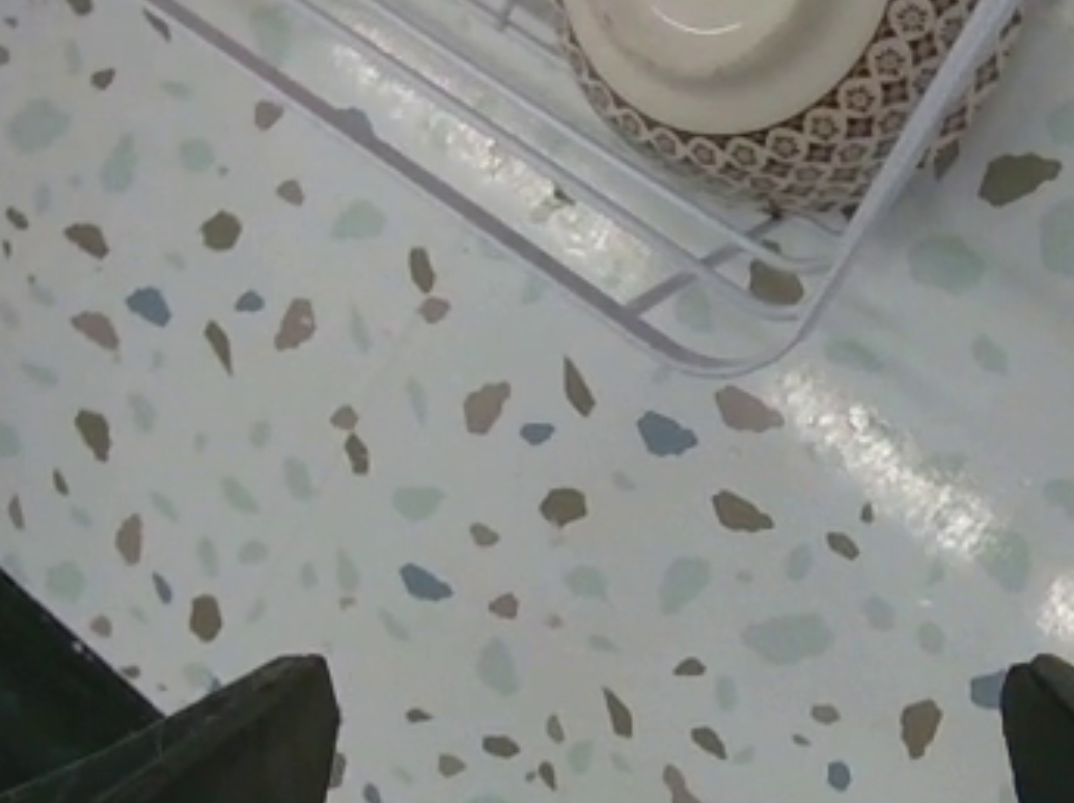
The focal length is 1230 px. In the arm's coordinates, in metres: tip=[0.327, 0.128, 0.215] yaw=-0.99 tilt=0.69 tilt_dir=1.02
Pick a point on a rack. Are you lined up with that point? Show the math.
Rack: at (515, 188)
Where the gripper would land, going straight down: (922, 419)
Offset right in the image ≈ -0.122 m
Offset up in the image ≈ 0.062 m
Image right, in the arm's axes = (cos(yaw), sin(yaw)) = (cos(-0.99), sin(-0.99)) = (0.549, -0.836)
Image up, in the arm's axes = (-sin(yaw), cos(yaw)) = (0.836, 0.549)
Move = offset right × image right + offset up × image up = -0.122 × (0.549, -0.836) + 0.062 × (0.836, 0.549) = (-0.015, 0.136) m
Target = tip + move = (0.327, 0.128) + (-0.015, 0.136) = (0.312, 0.264) m
Length of the move = √((-0.015)² + 0.136²) = 0.137 m
Lined up (within 0.02 m)? 0.137 ≥ 0.02, so no
